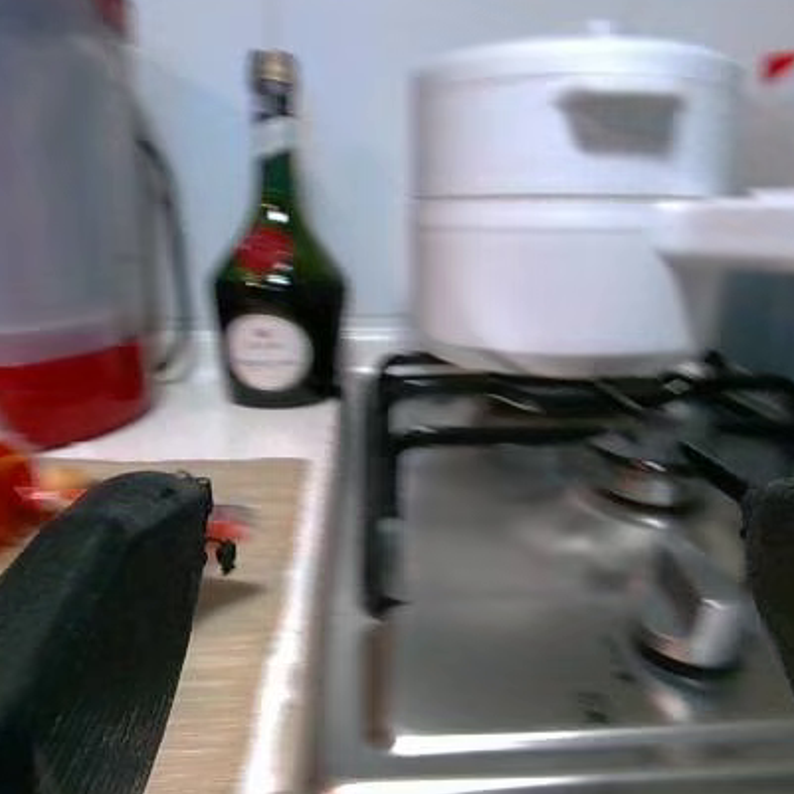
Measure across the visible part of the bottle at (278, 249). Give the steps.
Physical span ≈ 24.1 cm
Endpoints: (278, 52), (278, 406)
Apparent span = 406 - 52 = 354 px
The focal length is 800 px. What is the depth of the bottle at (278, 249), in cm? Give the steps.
Depth = focal length · physical span / apparent span = 800 · 24.1 / 354 = 54.5 cm
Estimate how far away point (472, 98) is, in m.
0.430
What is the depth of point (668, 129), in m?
0.405
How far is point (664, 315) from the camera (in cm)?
42.9
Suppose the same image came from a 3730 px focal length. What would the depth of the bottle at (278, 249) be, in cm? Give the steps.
Depth = focal length · physical span / apparent span = 3730 · 24.1 / 354 = 253.9 cm
